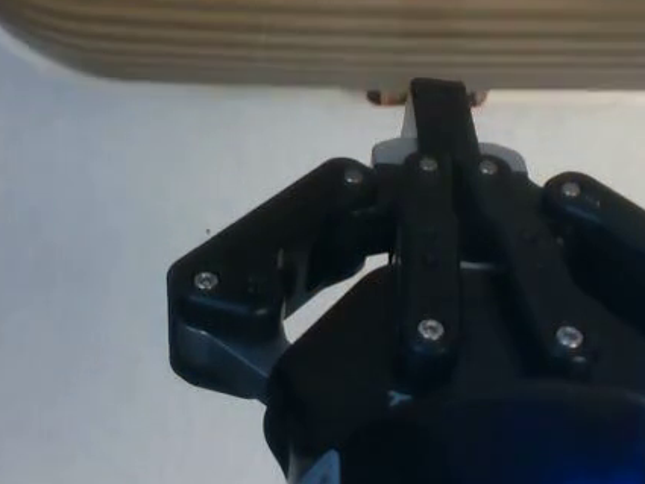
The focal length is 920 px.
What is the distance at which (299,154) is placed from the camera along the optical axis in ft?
1.656

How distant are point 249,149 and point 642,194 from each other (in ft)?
0.716

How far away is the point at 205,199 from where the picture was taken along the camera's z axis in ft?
1.690

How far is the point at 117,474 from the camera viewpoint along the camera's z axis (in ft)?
1.960

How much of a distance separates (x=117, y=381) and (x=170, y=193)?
13.2 cm

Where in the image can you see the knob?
[384, 97]

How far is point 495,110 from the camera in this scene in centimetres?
49.7

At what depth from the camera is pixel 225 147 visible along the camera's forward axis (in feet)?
1.649

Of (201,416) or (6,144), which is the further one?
(201,416)

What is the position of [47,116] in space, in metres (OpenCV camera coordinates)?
(-0.147, -0.067, 0.493)

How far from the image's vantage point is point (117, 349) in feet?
1.825

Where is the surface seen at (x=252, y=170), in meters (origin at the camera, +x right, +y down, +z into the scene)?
(-0.039, -0.039, 0.509)

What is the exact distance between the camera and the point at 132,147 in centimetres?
50.2

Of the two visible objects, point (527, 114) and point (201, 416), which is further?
point (201, 416)

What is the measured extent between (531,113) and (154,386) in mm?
277

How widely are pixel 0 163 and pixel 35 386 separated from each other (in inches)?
5.75

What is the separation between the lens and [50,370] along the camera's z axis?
0.562 meters
